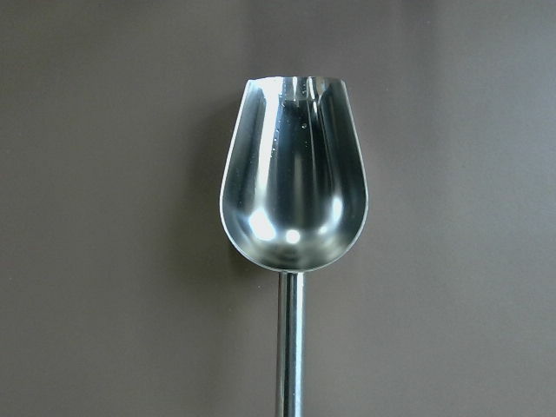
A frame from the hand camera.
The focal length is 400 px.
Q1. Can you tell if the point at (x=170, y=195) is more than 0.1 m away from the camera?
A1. yep

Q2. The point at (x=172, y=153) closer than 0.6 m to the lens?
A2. yep

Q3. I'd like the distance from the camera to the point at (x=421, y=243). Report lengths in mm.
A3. 290 mm.

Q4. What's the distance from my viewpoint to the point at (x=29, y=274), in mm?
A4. It's 307 mm away.

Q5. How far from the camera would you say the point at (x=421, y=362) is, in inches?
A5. That's 11.3 in.

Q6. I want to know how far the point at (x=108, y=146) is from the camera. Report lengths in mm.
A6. Maybe 306 mm.

